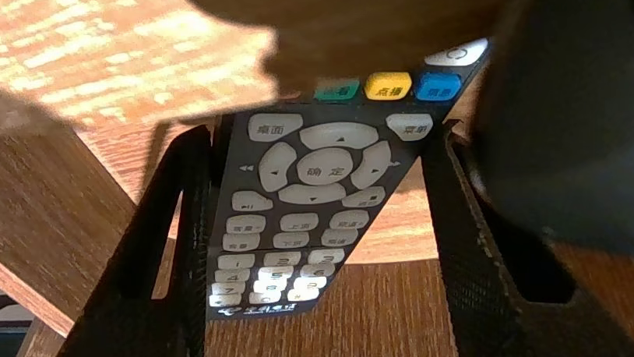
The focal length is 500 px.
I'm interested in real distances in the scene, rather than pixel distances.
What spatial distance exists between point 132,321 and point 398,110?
0.198 feet

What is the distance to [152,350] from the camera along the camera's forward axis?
6.5cm

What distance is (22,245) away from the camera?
0.541ft

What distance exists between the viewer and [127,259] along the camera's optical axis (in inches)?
3.08

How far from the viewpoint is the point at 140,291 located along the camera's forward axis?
0.252 feet

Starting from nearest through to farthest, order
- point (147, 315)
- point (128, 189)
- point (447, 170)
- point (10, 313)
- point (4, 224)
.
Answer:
1. point (147, 315)
2. point (447, 170)
3. point (4, 224)
4. point (128, 189)
5. point (10, 313)

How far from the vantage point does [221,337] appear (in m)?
0.230

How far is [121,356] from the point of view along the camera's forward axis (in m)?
0.064

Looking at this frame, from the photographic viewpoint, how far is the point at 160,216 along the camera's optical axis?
0.089 metres

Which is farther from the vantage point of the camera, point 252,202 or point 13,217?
point 13,217

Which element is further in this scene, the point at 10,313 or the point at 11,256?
the point at 10,313

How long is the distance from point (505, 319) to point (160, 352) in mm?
48

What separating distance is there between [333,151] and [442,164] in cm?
2.2

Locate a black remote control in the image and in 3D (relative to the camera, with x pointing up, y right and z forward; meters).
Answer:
(302, 188), at (-0.002, -0.004, 0.113)

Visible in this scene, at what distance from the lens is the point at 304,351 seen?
232 millimetres

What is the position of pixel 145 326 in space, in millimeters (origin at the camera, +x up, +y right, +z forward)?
(-20, -24, 68)

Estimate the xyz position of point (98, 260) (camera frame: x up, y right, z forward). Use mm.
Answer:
(-35, -92, 203)
